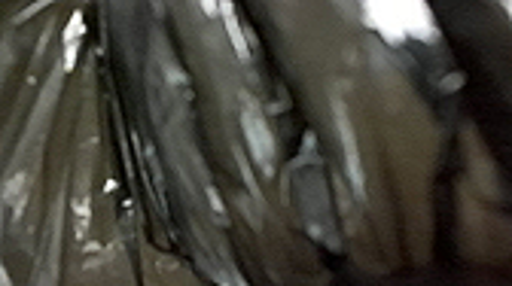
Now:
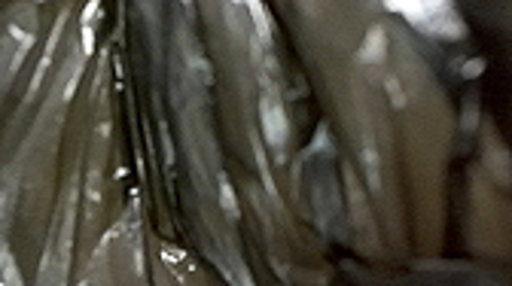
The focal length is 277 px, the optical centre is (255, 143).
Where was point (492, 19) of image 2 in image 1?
on the gripper
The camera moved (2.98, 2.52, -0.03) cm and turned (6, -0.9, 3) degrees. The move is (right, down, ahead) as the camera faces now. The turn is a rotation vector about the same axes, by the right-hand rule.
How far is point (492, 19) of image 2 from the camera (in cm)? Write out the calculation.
Same point in image 1: it moves with the camera, so can't triangulate
Depth ≈ 9.0 cm
